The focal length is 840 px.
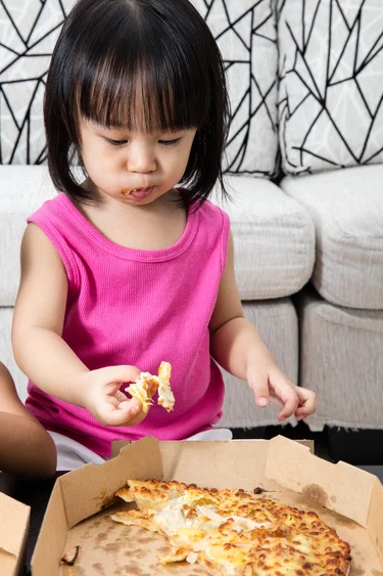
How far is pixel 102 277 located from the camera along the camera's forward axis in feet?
3.60

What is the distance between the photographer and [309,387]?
1782mm

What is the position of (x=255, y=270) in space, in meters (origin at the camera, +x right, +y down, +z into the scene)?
(0.13, -0.03, 1.68)

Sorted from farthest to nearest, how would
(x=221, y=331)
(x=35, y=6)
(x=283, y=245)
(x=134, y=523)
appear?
(x=35, y=6) > (x=283, y=245) > (x=221, y=331) > (x=134, y=523)

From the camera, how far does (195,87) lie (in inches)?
38.1

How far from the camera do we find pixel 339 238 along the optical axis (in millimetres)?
1658

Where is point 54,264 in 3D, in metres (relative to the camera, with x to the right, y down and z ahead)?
(-0.17, -0.03, 1.06)

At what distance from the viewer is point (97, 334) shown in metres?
1.10

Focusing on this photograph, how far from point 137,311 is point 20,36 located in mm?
1176

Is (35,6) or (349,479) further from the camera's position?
(35,6)

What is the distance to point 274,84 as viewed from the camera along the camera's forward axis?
2151 millimetres

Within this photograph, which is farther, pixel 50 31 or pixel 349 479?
pixel 50 31

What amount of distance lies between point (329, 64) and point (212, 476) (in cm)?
148

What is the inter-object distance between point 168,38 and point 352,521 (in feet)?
1.83

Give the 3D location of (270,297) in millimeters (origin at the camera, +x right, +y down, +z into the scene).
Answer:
(162, 19, 1722)

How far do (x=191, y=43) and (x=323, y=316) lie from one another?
89 centimetres

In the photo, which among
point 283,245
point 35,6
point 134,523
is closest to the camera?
point 134,523

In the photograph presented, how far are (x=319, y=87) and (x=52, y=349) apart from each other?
1335mm

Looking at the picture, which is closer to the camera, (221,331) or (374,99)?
(221,331)

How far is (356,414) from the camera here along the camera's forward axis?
1785 mm

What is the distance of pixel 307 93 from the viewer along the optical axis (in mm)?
2075

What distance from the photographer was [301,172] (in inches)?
83.8

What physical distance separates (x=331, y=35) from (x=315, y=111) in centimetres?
19
